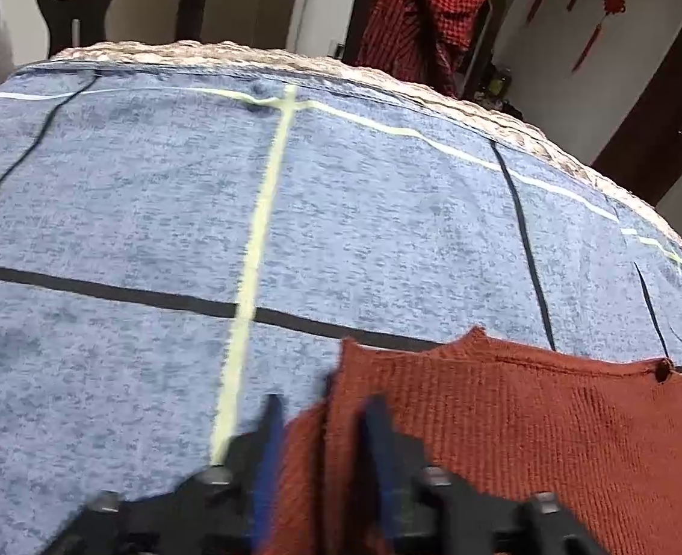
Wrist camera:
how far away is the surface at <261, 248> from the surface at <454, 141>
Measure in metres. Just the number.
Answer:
0.177
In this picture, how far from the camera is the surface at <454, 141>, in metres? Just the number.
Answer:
0.258
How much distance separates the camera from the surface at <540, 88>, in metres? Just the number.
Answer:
2.207
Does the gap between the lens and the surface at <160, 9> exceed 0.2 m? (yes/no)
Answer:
Yes.
